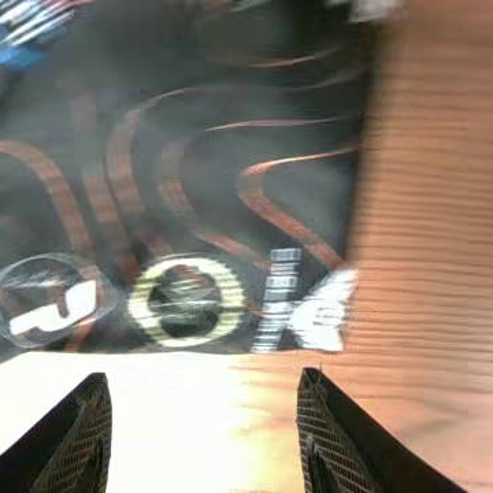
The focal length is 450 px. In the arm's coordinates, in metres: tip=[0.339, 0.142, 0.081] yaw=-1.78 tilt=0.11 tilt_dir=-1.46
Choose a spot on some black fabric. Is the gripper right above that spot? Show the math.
Black fabric: pixel (145, 182)
Where the gripper would land: (178, 244)
Offset right in the image: about -0.012 m
Offset up in the image: about 0.025 m
Image right, in the arm's axes = (cos(yaw), sin(yaw)) = (cos(-1.78), sin(-1.78)) = (-0.208, -0.978)
Image up, in the arm's axes = (-sin(yaw), cos(yaw)) = (0.978, -0.208)
Move = offset right * image right + offset up * image up = -0.012 * (-0.208, -0.978) + 0.025 * (0.978, -0.208) = (0.027, 0.007) m
Goal = tip + move = (0.339, 0.142) + (0.027, 0.007) = (0.366, 0.149) m
Distance to move = sqrt(0.027^2 + 0.007^2) = 0.028 m
Lined up (within 0.02 m)? 0.028 >= 0.02, so no
